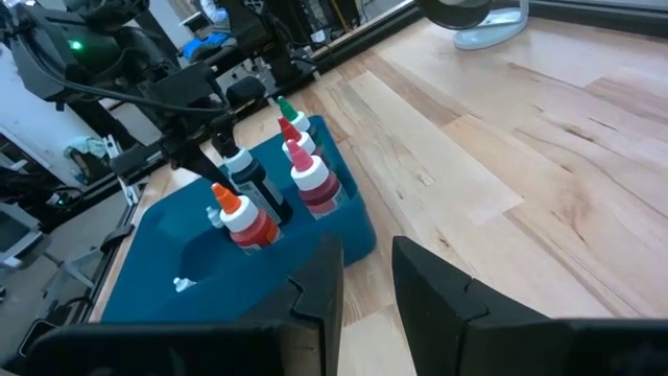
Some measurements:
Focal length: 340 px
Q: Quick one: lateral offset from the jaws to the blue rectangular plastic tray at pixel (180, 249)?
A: 0.207m left
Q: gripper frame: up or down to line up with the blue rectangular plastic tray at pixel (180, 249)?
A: down
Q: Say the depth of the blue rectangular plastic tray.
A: 0.427m
